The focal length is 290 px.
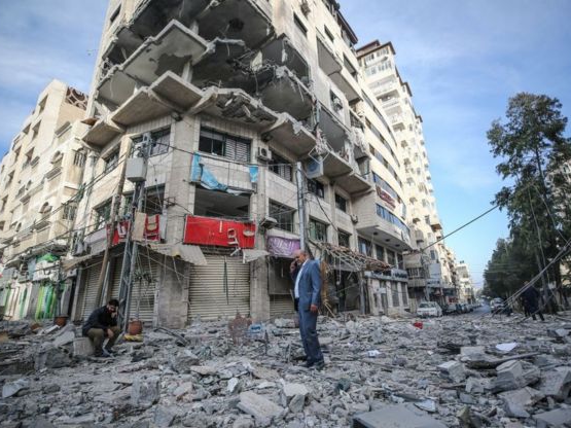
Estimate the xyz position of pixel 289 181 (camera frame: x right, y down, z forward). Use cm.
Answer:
(26, -194, 1736)

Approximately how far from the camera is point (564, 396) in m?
2.74

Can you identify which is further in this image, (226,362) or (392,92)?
(392,92)

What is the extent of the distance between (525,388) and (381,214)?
73.7 ft

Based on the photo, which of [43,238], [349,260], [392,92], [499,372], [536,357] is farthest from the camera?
[392,92]

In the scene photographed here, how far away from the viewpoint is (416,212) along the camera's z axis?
46.8m

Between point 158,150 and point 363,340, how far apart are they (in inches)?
480

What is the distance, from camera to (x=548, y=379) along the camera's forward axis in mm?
2974

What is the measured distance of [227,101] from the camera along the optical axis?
13.9 m

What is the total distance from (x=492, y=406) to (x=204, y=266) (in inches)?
435

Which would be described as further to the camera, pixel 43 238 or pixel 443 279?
pixel 443 279

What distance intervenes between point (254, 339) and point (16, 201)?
3353cm

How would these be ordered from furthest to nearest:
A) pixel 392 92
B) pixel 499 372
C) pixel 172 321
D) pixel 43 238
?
1. pixel 392 92
2. pixel 43 238
3. pixel 172 321
4. pixel 499 372

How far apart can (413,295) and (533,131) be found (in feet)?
75.5

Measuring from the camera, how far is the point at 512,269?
31805mm

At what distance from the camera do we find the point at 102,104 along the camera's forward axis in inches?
732

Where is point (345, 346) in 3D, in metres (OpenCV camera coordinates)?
(1.35, 2.98, 6.53)

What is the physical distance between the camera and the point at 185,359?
187 inches

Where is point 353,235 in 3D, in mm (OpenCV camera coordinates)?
(5392, 1665, 22864)

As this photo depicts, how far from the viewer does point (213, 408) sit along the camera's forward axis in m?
3.07

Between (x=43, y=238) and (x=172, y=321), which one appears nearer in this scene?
(x=172, y=321)

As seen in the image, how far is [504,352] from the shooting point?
4.78 m

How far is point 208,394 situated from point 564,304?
1458 inches
